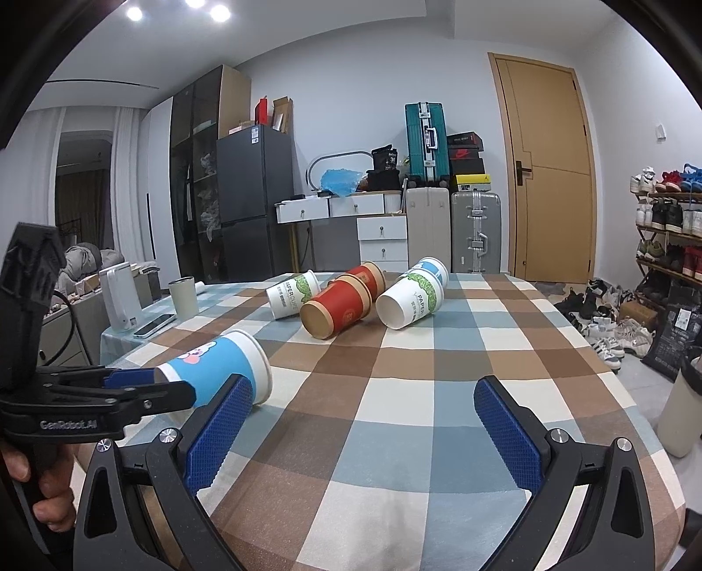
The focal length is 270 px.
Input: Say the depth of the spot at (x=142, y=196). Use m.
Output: 2.157 m.
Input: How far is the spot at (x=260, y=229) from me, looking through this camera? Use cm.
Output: 198.7 cm.
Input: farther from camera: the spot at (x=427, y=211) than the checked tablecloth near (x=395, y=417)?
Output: Yep.
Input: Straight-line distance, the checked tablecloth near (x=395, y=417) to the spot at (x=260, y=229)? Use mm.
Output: 2080 mm.
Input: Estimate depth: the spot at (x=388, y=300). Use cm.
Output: 36.3 cm.
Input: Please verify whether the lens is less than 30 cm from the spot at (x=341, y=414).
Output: Yep.
